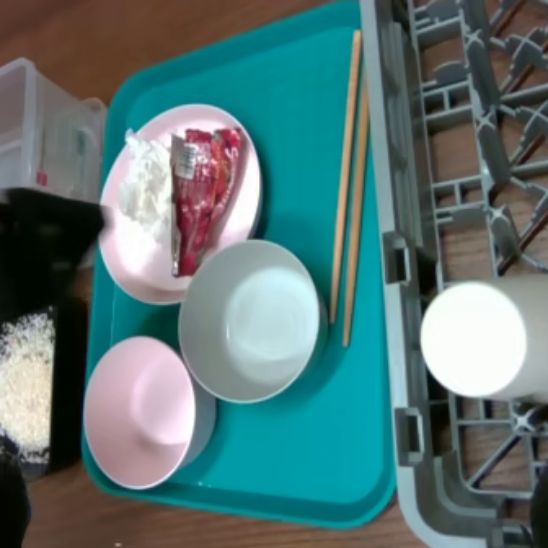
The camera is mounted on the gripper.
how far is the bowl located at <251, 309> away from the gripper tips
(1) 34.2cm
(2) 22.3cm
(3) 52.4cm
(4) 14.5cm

1

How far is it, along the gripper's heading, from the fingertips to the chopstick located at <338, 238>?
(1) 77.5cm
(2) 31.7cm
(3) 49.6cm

2

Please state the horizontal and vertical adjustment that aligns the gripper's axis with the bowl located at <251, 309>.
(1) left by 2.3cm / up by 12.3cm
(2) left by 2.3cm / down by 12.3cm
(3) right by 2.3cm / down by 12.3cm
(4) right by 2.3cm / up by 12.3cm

2

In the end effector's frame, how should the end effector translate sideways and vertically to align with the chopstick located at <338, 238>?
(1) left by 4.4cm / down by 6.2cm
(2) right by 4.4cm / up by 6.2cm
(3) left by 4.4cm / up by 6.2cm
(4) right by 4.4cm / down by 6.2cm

4

